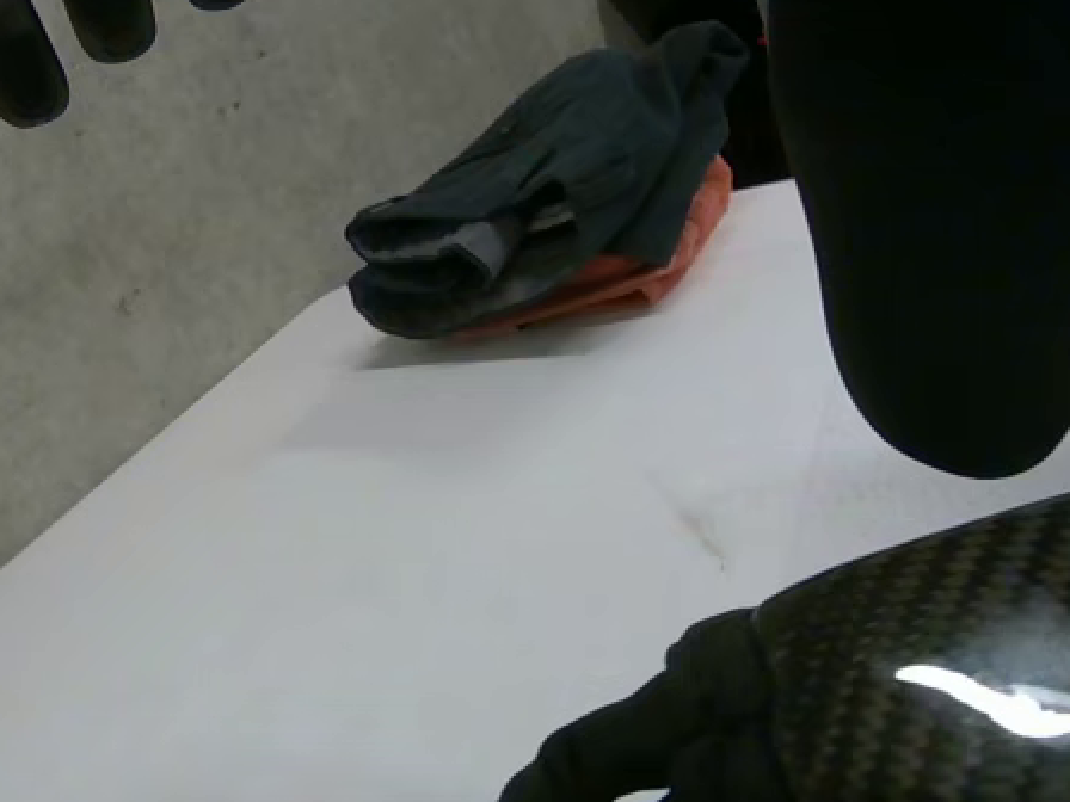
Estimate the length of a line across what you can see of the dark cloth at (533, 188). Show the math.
Real size ≈ 25.6 cm
Edge pixels: (354, 245), (725, 128)
Size in the image = √((725 − 354)² + (245 − 128)²) = 389 px
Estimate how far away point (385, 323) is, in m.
0.654
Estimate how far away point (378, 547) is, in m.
0.472
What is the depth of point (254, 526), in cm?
55.2
